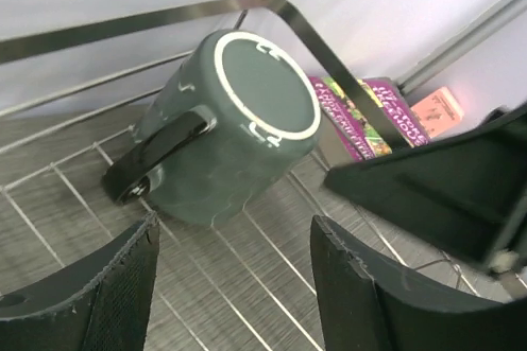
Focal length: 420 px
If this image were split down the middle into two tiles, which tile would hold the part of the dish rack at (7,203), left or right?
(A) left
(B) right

A

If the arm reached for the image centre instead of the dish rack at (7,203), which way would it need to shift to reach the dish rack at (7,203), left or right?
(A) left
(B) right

A

